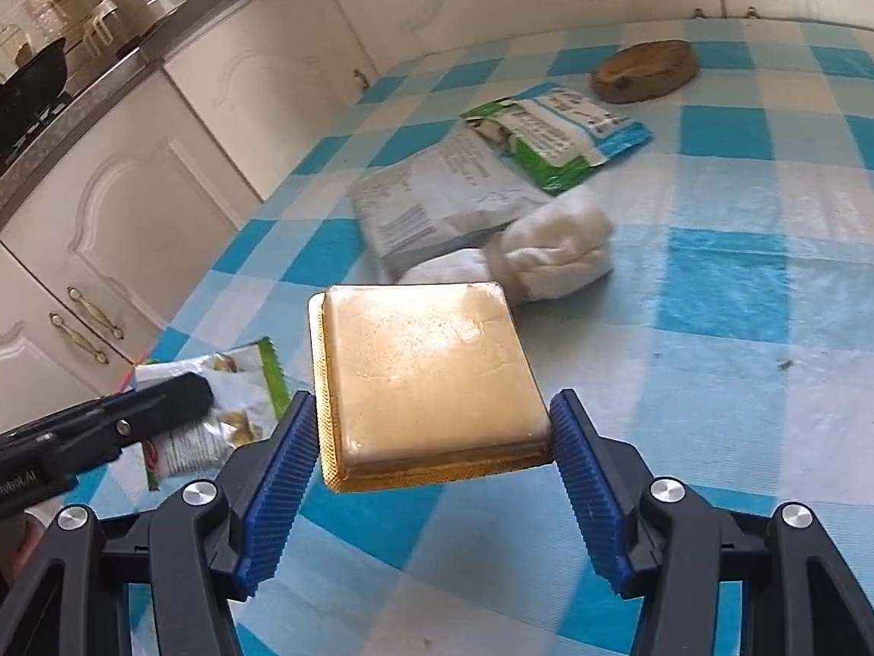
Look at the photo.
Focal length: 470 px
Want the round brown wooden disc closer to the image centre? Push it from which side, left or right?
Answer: right
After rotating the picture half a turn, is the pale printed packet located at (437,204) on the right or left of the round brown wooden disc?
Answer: right
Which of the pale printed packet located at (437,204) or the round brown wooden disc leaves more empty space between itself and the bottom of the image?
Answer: the round brown wooden disc
